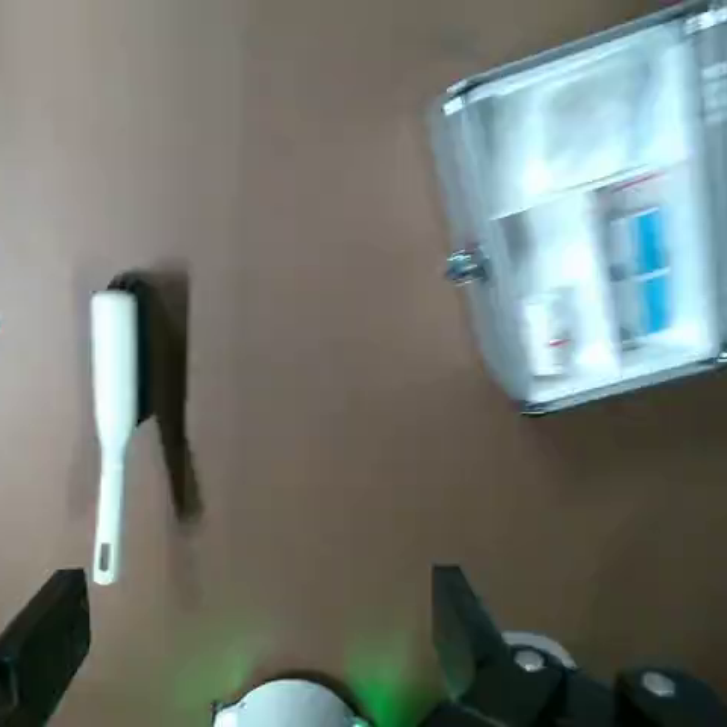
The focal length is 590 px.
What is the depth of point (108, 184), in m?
0.52
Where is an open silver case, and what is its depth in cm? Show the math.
Location: (599, 290)
Opposite edges: (599, 32), (646, 385)
Span in the image = √((646 − 599)² + (385 − 32)²) = 356 px
Physical span ≈ 25.1 cm
Depth = focal length × physical span / span in the image = 590 × 25.1 / 356 = 41.6 cm
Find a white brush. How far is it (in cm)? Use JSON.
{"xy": [111, 424], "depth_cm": 54.6}
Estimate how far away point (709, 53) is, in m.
0.37
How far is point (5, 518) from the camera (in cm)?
63.9
